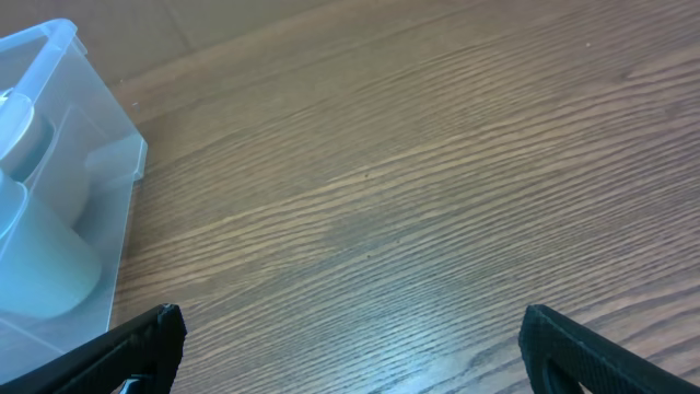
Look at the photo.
**Question:** Measure how far the container @ [73, 147] is from the gripper's fingertips.
**Answer:** The gap is 294 millimeters.

